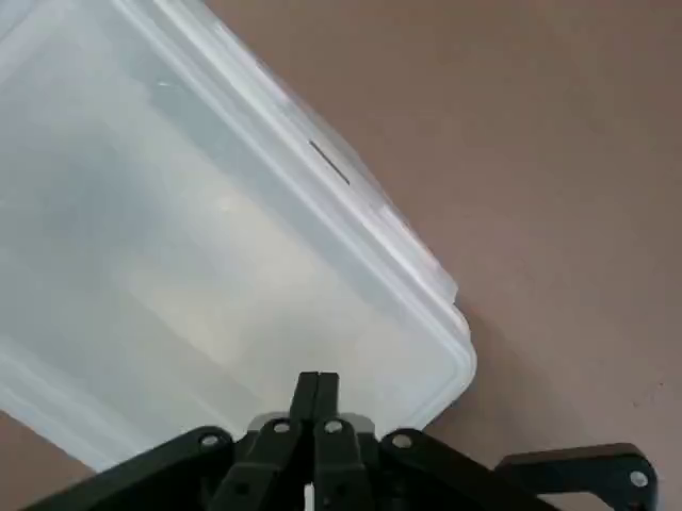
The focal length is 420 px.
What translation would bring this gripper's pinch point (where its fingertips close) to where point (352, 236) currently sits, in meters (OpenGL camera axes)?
(0.012, 0.060, -0.009)

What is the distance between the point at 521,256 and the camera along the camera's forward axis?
307 millimetres

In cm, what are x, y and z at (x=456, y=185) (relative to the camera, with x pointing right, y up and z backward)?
(7.9, 5.3, -28.8)

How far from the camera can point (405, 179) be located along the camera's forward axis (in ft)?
0.925

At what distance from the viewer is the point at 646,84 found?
0.960ft

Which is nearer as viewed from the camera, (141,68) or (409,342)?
(141,68)

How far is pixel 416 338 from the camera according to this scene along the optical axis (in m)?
0.299

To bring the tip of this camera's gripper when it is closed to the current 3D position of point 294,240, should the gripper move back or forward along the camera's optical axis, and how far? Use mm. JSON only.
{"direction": "forward", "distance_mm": 117}

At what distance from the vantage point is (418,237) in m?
0.292

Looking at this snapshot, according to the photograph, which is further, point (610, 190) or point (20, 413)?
point (610, 190)

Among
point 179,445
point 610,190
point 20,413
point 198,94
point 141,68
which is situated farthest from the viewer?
point 610,190

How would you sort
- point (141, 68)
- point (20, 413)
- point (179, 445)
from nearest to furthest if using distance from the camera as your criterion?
1. point (179, 445)
2. point (20, 413)
3. point (141, 68)

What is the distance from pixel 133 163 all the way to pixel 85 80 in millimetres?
50

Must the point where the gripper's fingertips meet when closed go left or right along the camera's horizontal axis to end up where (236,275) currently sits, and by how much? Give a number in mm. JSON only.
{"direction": "left", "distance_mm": 62}

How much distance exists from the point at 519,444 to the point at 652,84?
0.294 m

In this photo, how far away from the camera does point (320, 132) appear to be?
26.7 centimetres

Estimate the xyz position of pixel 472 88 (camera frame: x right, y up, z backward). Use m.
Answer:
(0.087, 0.116, -0.276)

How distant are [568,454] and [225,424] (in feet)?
0.713

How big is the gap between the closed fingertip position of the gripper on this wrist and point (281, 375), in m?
0.143

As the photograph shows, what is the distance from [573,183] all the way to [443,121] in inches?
4.35

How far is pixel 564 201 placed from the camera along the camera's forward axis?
0.994 feet

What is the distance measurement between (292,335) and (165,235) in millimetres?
106

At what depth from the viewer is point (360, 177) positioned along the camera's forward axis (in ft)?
0.910

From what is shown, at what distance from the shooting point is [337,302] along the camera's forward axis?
11.28 inches

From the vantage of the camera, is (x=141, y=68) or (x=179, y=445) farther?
(x=141, y=68)

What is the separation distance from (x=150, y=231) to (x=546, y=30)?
0.957ft

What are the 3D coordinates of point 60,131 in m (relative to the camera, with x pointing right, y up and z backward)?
(-0.164, 0.076, -0.238)
